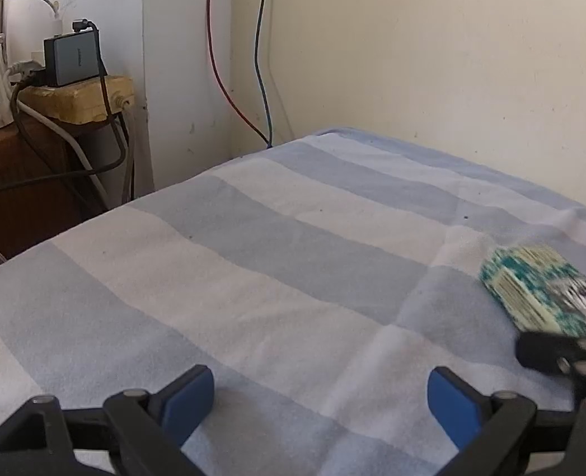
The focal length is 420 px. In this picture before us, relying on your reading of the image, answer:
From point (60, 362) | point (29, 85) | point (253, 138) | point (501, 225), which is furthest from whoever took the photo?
point (253, 138)

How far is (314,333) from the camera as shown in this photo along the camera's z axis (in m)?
0.189

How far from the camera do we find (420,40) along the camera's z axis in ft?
1.312

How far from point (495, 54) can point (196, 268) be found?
349 mm

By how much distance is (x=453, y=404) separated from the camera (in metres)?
0.108

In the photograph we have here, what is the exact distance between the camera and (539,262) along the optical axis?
207mm

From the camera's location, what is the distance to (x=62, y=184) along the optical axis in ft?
1.430

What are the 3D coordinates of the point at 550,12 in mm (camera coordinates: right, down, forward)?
(240, -226, 306)

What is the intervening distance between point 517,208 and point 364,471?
271 millimetres

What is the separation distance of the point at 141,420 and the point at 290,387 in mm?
90

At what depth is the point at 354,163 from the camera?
0.378 metres

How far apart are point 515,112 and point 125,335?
392 mm

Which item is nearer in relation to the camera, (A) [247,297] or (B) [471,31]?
(A) [247,297]

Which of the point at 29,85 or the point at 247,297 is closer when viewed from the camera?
the point at 247,297

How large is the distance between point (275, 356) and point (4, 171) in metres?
0.381

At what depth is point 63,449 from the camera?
0.215 feet

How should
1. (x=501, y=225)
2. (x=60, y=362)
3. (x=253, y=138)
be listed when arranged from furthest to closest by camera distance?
(x=253, y=138), (x=501, y=225), (x=60, y=362)

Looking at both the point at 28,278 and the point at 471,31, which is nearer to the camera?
the point at 28,278

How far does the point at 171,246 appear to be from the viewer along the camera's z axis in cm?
24.8

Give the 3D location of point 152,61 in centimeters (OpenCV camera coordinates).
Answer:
(-16.9, -21.4, 45.3)

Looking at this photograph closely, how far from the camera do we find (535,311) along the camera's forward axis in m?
0.183

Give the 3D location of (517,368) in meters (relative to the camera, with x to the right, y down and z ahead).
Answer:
(0.105, 0.059, 0.169)

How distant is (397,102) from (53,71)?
0.384 meters
